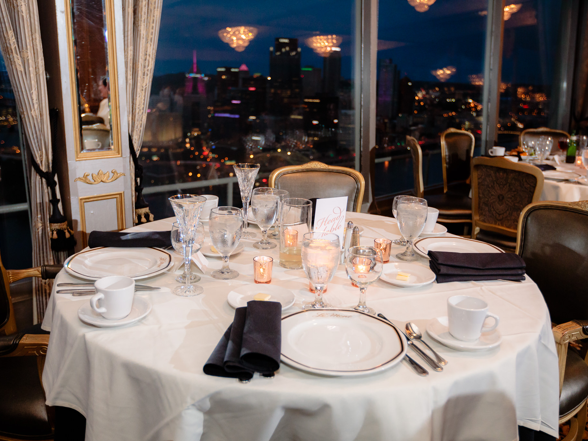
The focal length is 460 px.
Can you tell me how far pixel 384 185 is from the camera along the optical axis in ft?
16.8

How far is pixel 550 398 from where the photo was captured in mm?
1114

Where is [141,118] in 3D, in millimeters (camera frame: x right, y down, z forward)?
(-926, -624, 2844)

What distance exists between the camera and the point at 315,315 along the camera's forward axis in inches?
41.3

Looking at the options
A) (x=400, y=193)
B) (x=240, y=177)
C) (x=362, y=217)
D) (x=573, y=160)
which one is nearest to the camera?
(x=240, y=177)

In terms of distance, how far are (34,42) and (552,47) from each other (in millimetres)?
6925

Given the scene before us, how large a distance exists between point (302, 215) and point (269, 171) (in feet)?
10.1

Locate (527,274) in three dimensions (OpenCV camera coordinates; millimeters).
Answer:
(895, 207, 1772)

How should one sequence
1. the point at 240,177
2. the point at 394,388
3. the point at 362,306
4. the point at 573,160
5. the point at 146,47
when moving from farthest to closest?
1. the point at 573,160
2. the point at 146,47
3. the point at 240,177
4. the point at 362,306
5. the point at 394,388

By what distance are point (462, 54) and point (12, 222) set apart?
16.6 ft

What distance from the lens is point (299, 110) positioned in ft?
14.6

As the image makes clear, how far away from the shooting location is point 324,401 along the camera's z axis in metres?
0.83

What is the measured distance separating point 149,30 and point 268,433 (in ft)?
8.45

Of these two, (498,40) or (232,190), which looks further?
(498,40)

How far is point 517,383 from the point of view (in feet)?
3.34

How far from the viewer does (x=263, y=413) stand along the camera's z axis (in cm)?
85

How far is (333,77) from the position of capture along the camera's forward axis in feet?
14.7

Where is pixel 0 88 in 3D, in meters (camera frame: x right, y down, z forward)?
(-1.64, -0.74, 2.62)

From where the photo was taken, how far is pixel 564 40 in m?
6.67

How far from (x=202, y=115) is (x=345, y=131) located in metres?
1.42

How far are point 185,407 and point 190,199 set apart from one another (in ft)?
2.17

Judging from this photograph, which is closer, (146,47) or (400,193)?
(146,47)

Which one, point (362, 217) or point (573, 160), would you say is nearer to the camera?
point (362, 217)
